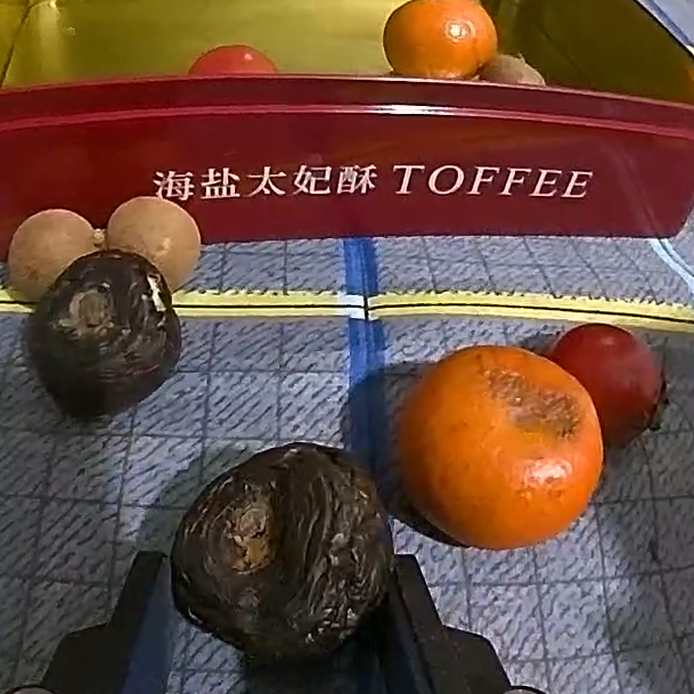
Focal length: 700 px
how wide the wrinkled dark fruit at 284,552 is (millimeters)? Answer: Around 34 mm, I'd say.
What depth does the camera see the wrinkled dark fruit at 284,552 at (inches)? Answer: Roughly 4.3 in.
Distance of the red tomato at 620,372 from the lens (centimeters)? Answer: Estimated at 14.0 cm.
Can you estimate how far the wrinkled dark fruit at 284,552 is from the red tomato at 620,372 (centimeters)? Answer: It comes to 8.5 cm.
